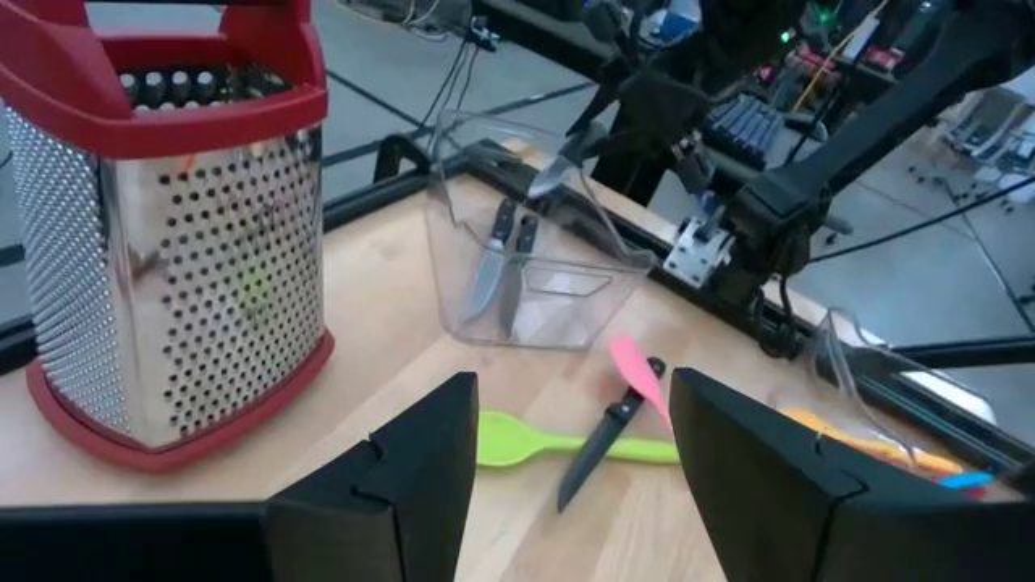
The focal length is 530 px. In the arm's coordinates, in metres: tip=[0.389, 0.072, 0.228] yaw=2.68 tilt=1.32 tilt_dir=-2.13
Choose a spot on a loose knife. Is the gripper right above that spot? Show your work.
Loose knife: at (602, 445)
Where the gripper would land: below the image
Error right in the image ≈ 0.123 m
Error up in the image ≈ 0.172 m
Image right, in the arm's axes = (cos(yaw), sin(yaw)) = (cos(2.68), sin(2.68)) = (-0.895, 0.445)
Image up, in the arm's axes = (-sin(yaw), cos(yaw)) = (-0.445, -0.895)
Move = error right × image right + error up × image up = 0.123 × (-0.895, 0.445) + 0.172 × (-0.445, -0.895) = (-0.187, -0.099) m
Target = tip + move = (0.389, 0.072) + (-0.187, -0.099) = (0.202, -0.027) m
Length of the move = √((-0.187)² + (-0.099)²) = 0.212 m
Lined up (within 0.02 m)? 0.212 ≥ 0.02, so no
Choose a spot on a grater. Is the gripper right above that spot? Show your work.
Grater: at (162, 243)
Where the gripper would land: below the image
Error right in the image ≈ -0.141 m
Error up in the image ≈ 0.111 m
Image right, in the arm's axes = (cos(yaw), sin(yaw)) = (cos(2.68), sin(2.68)) = (-0.895, 0.445)
Image up, in the arm's axes = (-sin(yaw), cos(yaw)) = (-0.445, -0.895)
Move = error right × image right + error up × image up = -0.141 × (-0.895, 0.445) + 0.111 × (-0.445, -0.895) = (0.077, -0.162) m
Target = tip + move = (0.389, 0.072) + (0.077, -0.162) = (0.466, -0.090) m
Length of the move = √(0.077² + (-0.162)²) = 0.179 m
Lined up (within 0.02 m)? 0.179 ≥ 0.02, so no
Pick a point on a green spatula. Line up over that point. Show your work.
Green spatula: at (553, 442)
Where the gripper would land: below the image
Error right in the image ≈ 0.087 m
Error up in the image ≈ 0.168 m
Image right, in the arm's axes = (cos(yaw), sin(yaw)) = (cos(2.68), sin(2.68)) = (-0.895, 0.445)
Image up, in the arm's axes = (-sin(yaw), cos(yaw)) = (-0.445, -0.895)
Move = error right × image right + error up × image up = 0.087 × (-0.895, 0.445) + 0.168 × (-0.445, -0.895) = (-0.153, -0.112) m
Target = tip + move = (0.389, 0.072) + (-0.153, -0.112) = (0.236, -0.040) m
Length of the move = √((-0.153)² + (-0.112)²) = 0.190 m
Already lined up (within 0.02 m)? 0.190 ≥ 0.02, so no
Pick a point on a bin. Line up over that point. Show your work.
Bin: at (518, 257)
Where the gripper would land: below the image
Error right in the image ≈ 0.027 m
Error up in the image ≈ 0.247 m
Image right, in the arm's axes = (cos(yaw), sin(yaw)) = (cos(2.68), sin(2.68)) = (-0.895, 0.445)
Image up, in the arm's axes = (-sin(yaw), cos(yaw)) = (-0.445, -0.895)
Move = error right × image right + error up × image up = 0.027 × (-0.895, 0.445) + 0.247 × (-0.445, -0.895) = (-0.134, -0.209) m
Target = tip + move = (0.389, 0.072) + (-0.134, -0.209) = (0.255, -0.137) m
Length of the move = √((-0.134)² + (-0.209)²) = 0.248 m
Already lined up (within 0.02 m)? 0.248 ≥ 0.02, so no
